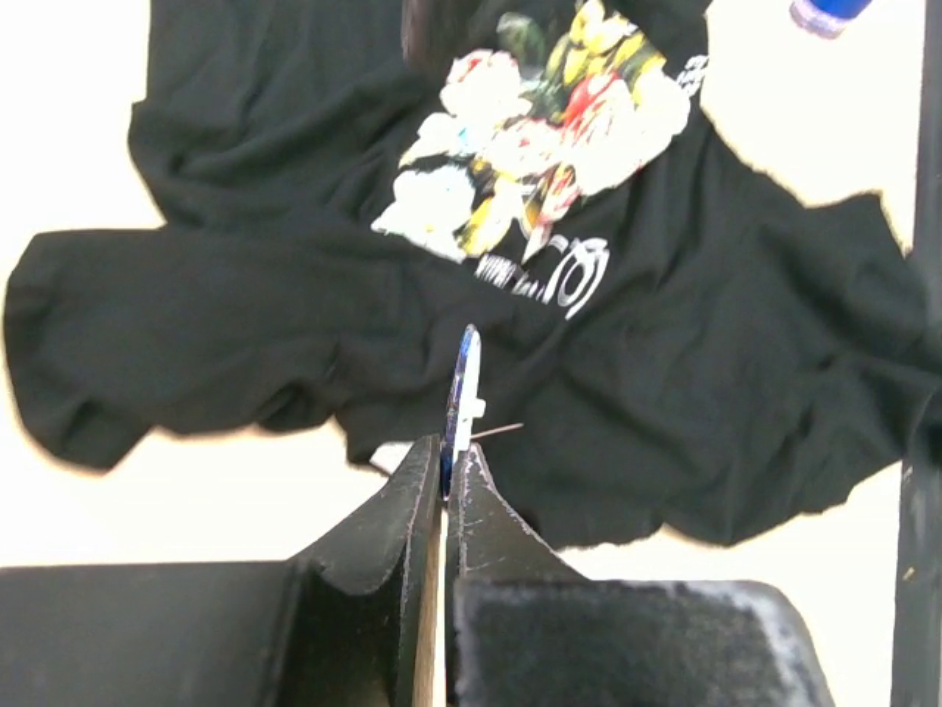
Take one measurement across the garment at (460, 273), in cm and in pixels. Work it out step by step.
Real size: about 52.6 cm
Edges: (13, 273), (913, 273)
Size in pixels = 913 - 13 = 900 px
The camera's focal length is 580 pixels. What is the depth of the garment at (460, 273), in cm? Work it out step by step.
Depth = focal length * real size / size in pixels = 580 * 52.6 / 900 = 33.9 cm
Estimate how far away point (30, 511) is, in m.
0.29
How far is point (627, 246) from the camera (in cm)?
34.1
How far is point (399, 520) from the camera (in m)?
0.09
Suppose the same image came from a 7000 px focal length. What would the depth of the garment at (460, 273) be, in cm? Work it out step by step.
Depth = focal length * real size / size in pixels = 7000 * 52.6 / 900 = 409.1 cm
